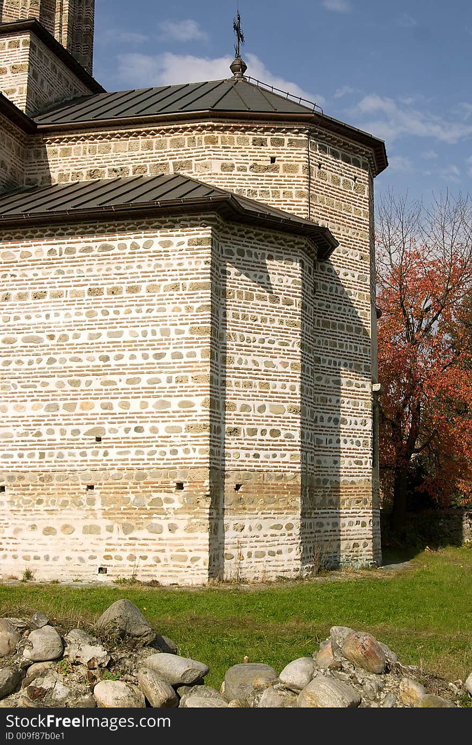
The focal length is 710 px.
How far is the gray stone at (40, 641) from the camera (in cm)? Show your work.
Endpoints: (23, 650), (63, 650)
Actual span ≈ 26.0 cm
Apparent span = 63 - 23 = 40 px
Depth = focal length * actual span / apparent span = 710 * 26.0 / 40 = 461.5 cm
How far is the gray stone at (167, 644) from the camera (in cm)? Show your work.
Endpoints: (154, 640), (178, 651)
Actual span ≈ 19.4 cm
Apparent span = sqrt((178 - 154)^2 + (651 - 640)^2) = 26 px
Depth = focal length * actual span / apparent span = 710 * 19.4 / 26 = 529.8 cm
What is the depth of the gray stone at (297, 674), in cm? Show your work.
Endpoints: (311, 658), (286, 688)
Actual span ≈ 24.1 cm
Apparent span = sqrt((311 - 286)^2 + (688 - 658)^2) = 39 px
Depth = focal length * actual span / apparent span = 710 * 24.1 / 39 = 438.7 cm
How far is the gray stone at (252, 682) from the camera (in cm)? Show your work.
Endpoints: (223, 682), (277, 680)
Actual span ≈ 34.0 cm
Apparent span = sqrt((277 - 223)^2 + (682 - 680)^2) = 54 px
Depth = focal length * actual span / apparent span = 710 * 34.0 / 54 = 447.0 cm
